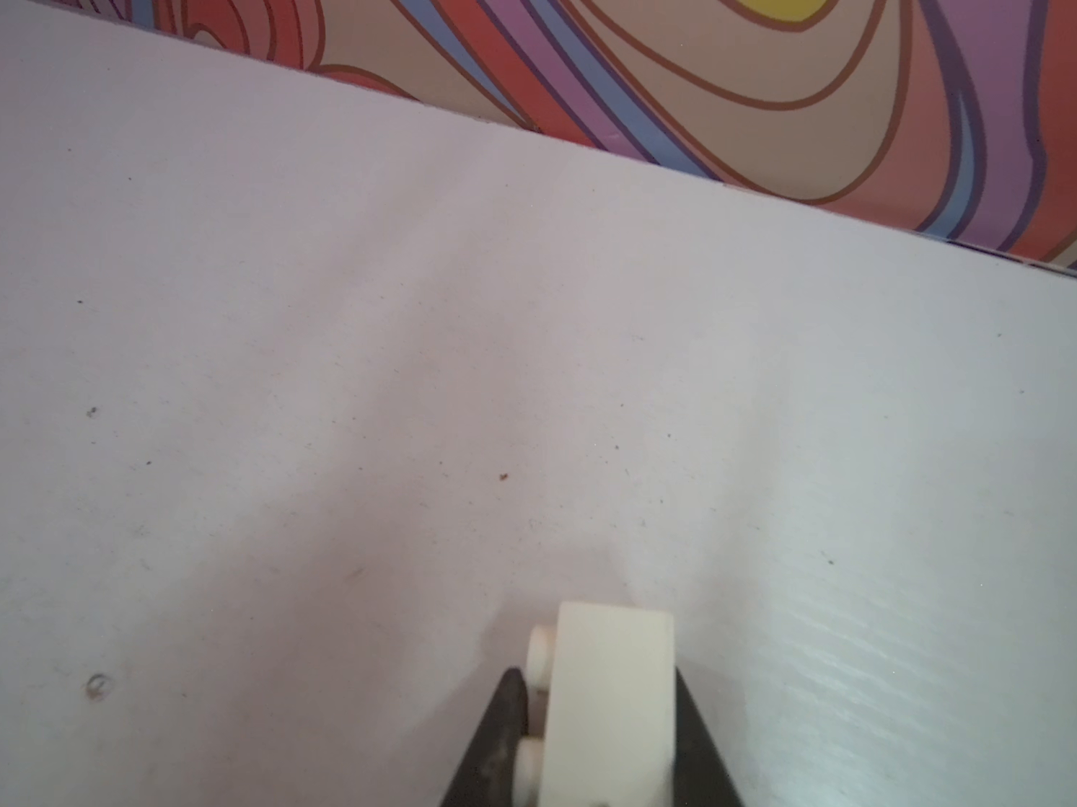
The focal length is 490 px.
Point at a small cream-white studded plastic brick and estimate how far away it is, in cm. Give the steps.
Pixel: (604, 795)
Edges: (544, 733), (674, 733)
Span in pixels = 674 - 544 = 130 px
Real span ~ 2.0 cm
Distance = focal length * real span / span in pixels = 490 * 2.0 / 130 = 7.5 cm
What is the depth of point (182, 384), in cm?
13.9
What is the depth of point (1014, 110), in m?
0.190
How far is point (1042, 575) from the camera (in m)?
0.113
